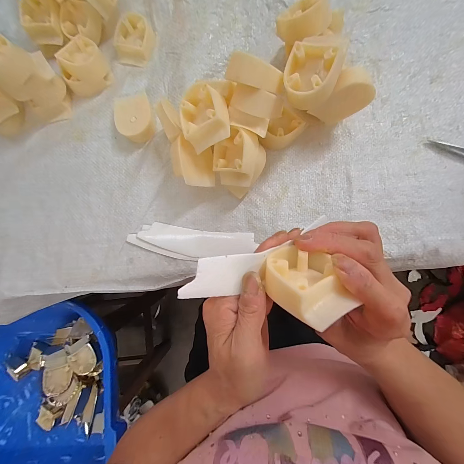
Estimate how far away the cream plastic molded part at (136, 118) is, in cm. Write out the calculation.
Edges: (138, 93), (138, 143)
True span ≈ 6.7 cm
Apparent span = 143 − 93 = 50 px
Focal length ≈ 230 px
Distance = focal length × true span / apparent span = 230 × 6.7 / 50 = 30.8 cm
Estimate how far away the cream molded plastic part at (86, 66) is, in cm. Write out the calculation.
Edges: (67, 43), (100, 92)
True span ≈ 8.1 cm
Apparent span = √((100 − 67)² + (92 − 43)²) = 59 px
Distance = focal length × true span / apparent span = 230 × 8.1 / 59 = 31.6 cm
